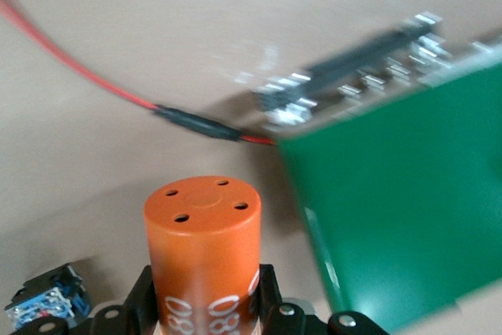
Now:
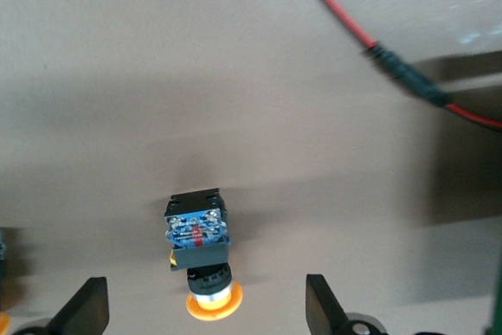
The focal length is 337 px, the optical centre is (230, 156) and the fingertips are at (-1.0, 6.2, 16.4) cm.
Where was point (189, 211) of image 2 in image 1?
[28, 299]
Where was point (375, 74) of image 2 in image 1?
[172, 128]
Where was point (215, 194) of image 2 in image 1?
[61, 271]
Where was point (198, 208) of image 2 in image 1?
[38, 292]
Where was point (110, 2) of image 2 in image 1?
out of view
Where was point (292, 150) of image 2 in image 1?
[123, 211]
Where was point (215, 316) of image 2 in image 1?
out of view
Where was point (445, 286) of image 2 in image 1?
[309, 292]
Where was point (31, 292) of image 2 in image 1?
out of view
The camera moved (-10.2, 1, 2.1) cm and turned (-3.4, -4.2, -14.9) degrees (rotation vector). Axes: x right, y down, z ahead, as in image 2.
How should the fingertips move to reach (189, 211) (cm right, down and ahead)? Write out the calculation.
Same point in image 1: (28, 299)
Lens distortion: small
Without the rotation = (28, 299) rotated by (3.4, 4.2, 14.9) degrees = (38, 221)
Parallax in x = 38 − 189 = -151 px
Pixels from centre = 38 − 230 = -192 px
Depth = (focal length × move right − pixels from centre × move ahead) / parallax = (337 × (-10.2) − (-192) × 2.1) / (-151) = (-3437.4 − (-403.2)) / (-151) = -3034.2 / (-151) = 20.1 cm
Right of the camera = (x − centre x) × depth / focal length = (189 − 230) × 20.1 / 337 = -2.4 cm
Down from the camera = (y − centre y) × depth / focal length = (211 − 156) × 20.1 / 337 = 3.3 cm
From the fingertips = (right, down, depth) − fingertips = (-2.4, 3.3, 20.1) − (-1.0, 6.2, 16.4) = (-1.4, -2.9, 3.7) cm
Is that point where the fingertips would close? no
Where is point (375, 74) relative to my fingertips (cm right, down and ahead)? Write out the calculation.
Same point in image 1: (172, 128)
Lens distortion: small
Without the rotation = (172, 128) rotated by (3.4, 4.2, 14.9) degrees = (208, 97)
Parallax in x = 208 − 375 = -167 px
Pixels from centre = 208 − 230 = -22 px
Depth = (focal length × move right − pixels from centre × move ahead) / parallax = (337 × (-10.2) − (-22) × 2.1) / (-167) = (-3437.4 − (-46.2)) / (-167) = -3391.2 / (-167) = 20.3 cm
Right of the camera = (x − centre x) × depth / focal length = (375 − 230) × 20.3 / 337 = 8.7 cm
Down from the camera = (y − centre y) × depth / focal length = (74 − 156) × 20.3 / 337 = -4.9 cm
From the fingertips = (right, down, depth) − fingertips = (8.7, -4.9, 20.3) − (-1.0, 6.2, 16.4) = (9.7, -11.1, 3.9) cm
Is that point where the fingertips would close? no
